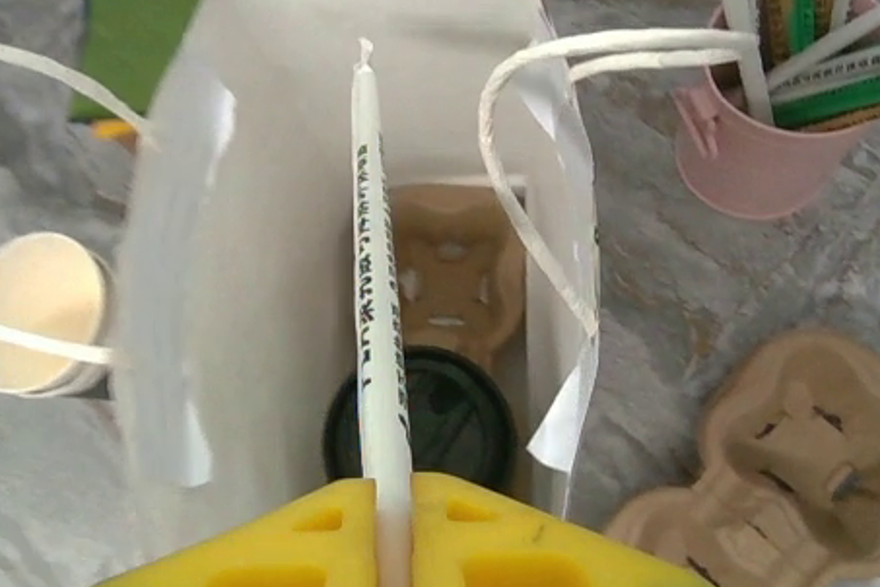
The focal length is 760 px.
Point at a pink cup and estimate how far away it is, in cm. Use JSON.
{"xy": [748, 170], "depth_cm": 40.9}
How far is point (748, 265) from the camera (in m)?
0.456
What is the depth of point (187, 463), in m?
0.250
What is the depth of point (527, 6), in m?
0.257
